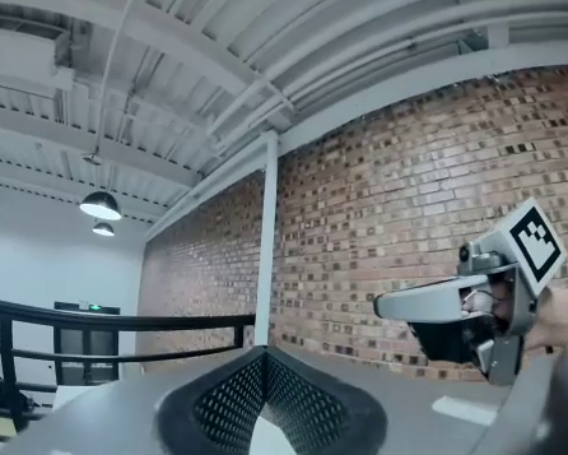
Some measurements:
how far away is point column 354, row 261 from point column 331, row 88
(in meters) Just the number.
1.70

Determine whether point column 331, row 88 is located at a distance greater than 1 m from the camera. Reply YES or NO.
YES

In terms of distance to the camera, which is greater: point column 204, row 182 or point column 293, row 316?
point column 204, row 182

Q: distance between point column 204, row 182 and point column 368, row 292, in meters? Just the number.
2.37

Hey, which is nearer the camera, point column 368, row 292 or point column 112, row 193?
point column 368, row 292

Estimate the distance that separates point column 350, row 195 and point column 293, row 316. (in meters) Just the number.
0.90

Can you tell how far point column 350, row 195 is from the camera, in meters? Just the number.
1.24

